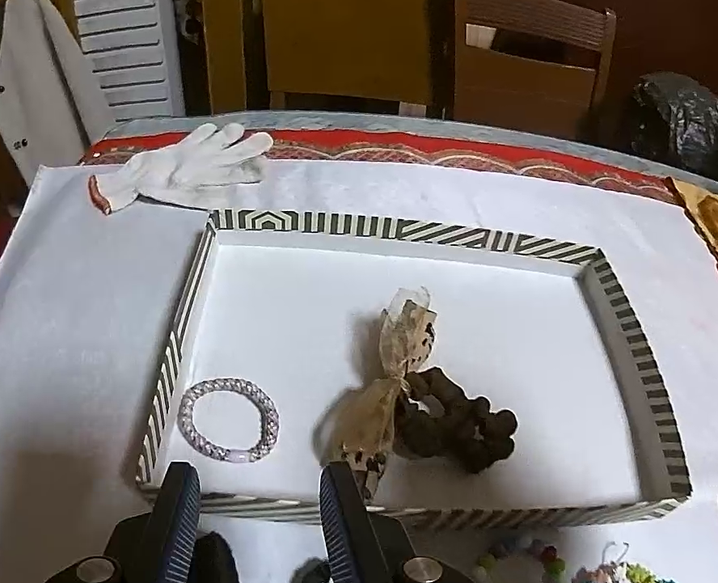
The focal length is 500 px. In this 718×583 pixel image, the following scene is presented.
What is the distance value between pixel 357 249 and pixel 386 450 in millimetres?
192

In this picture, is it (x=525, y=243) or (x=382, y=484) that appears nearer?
(x=382, y=484)

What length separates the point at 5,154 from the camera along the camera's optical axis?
2.563 ft

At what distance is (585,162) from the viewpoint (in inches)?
24.00

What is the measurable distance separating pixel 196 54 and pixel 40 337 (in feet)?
3.268

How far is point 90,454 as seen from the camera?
0.253 meters

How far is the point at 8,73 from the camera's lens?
697mm

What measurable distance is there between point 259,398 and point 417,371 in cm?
9.9

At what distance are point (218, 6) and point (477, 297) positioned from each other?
85.1cm

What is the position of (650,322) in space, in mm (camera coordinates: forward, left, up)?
(405, -273, -19)

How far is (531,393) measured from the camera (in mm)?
325

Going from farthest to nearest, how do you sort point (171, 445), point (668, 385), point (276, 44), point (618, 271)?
point (276, 44)
point (618, 271)
point (668, 385)
point (171, 445)

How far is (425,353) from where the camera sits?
0.314 m

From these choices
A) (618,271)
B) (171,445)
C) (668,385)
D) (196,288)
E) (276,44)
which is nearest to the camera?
(171,445)

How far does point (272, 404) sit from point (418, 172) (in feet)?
1.047

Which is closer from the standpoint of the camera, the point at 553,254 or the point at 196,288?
the point at 196,288

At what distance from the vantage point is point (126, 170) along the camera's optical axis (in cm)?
45.2

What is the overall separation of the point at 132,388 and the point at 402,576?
264mm

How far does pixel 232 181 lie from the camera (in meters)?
0.462

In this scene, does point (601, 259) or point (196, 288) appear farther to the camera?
point (601, 259)

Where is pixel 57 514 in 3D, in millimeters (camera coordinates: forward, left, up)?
(222, 167, -125)

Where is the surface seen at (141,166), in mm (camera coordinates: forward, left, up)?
(458, 214, 131)

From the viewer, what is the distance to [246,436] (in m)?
0.276
